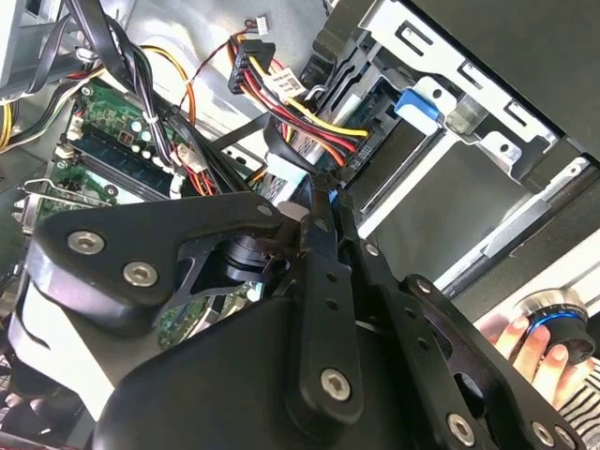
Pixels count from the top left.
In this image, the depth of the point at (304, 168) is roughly 15.8 centimetres.
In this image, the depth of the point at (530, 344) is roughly 36.2 centimetres.
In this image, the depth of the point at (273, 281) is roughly 10.7 centimetres.
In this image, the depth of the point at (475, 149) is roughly 22.5 centimetres.
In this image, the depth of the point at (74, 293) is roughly 6.5 centimetres.
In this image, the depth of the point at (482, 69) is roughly 11.9 centimetres.
